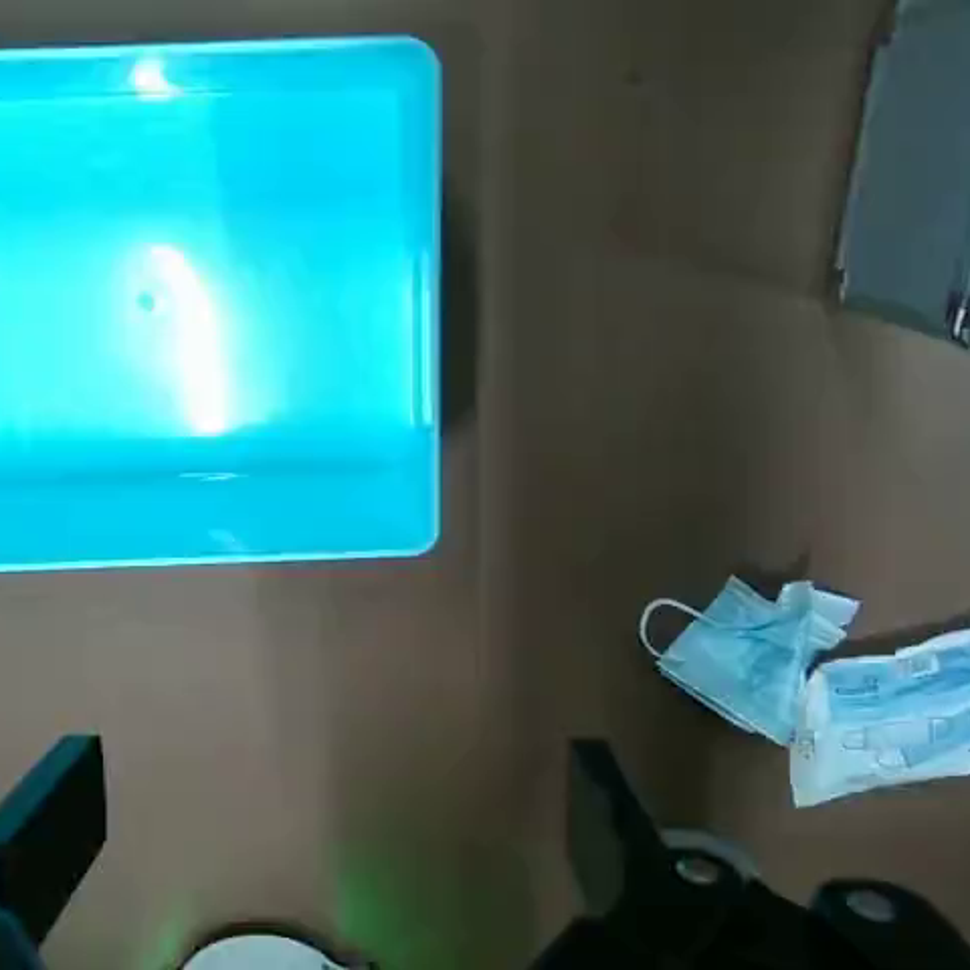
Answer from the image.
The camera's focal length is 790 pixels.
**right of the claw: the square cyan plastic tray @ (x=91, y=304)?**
No

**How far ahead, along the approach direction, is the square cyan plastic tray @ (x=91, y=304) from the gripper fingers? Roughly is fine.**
Around 32 centimeters

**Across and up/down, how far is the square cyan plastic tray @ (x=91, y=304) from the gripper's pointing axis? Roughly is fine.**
17 centimeters left; 12 centimeters up

